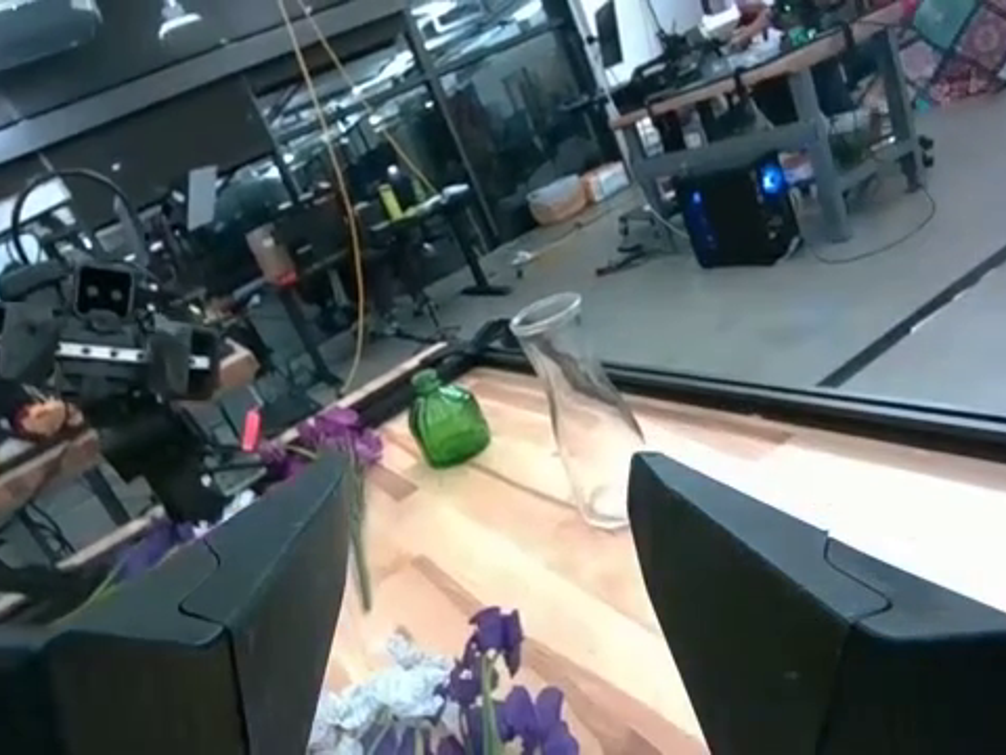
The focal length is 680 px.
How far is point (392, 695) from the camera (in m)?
0.299
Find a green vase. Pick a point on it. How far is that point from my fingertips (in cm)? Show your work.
Where the fingertips would meet: at (509, 485), depth ≈ 10.9 cm
Green vase: at (449, 426), depth ≈ 60.6 cm
Forward = object depth − fingertip depth = 60.6 − 10.9 = 49.7 cm
Right of the fingertips ≈ -0.5 cm
Down from the fingertips ≈ 3.2 cm
Total distance = √(forward² + right² + down²) = √(49.7² + (-0.5)² + 3.2²) = 49.8 cm
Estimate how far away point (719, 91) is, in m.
3.112
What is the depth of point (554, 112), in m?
5.551
